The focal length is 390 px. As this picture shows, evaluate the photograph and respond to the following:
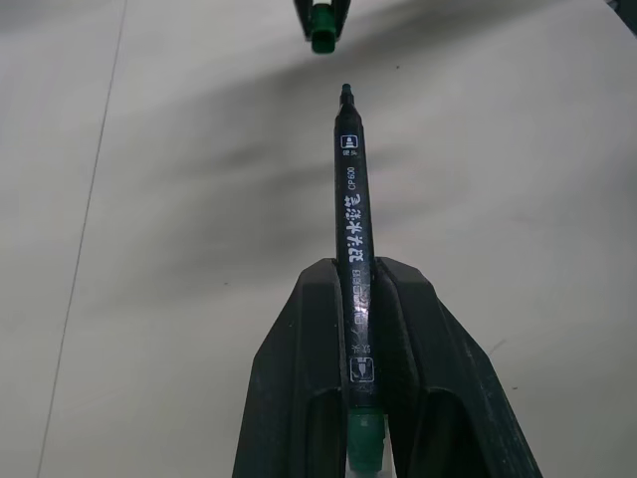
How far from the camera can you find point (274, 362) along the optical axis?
0.065 meters

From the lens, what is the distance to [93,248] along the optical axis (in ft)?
0.828

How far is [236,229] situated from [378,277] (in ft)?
0.513

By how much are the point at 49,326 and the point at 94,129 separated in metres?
0.158

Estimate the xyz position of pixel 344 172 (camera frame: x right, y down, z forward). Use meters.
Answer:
(0.007, -0.018, 0.106)

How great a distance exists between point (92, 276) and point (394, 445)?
9.15 inches

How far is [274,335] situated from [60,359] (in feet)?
0.695

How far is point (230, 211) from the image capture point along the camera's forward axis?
235 millimetres

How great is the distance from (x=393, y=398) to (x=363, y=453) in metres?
0.015

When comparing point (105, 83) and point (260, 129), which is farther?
point (105, 83)

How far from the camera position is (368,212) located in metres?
0.099

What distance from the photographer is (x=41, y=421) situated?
0.208m

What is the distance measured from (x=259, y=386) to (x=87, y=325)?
209mm

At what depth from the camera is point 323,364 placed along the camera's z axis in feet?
0.198

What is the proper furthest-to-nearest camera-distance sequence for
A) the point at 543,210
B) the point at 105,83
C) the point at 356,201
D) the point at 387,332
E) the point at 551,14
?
the point at 105,83 > the point at 551,14 > the point at 543,210 > the point at 356,201 > the point at 387,332

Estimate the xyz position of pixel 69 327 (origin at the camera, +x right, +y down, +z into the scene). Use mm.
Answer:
(-147, 52, 230)

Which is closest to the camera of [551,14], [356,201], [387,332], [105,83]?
[387,332]

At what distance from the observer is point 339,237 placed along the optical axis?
3.85 inches

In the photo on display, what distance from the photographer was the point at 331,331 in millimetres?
66

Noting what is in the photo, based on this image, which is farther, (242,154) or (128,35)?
(128,35)

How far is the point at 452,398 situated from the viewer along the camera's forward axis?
0.190ft

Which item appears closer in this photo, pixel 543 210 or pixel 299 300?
pixel 299 300

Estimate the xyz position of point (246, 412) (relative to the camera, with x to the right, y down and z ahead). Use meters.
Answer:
(-0.011, 0.026, 0.059)
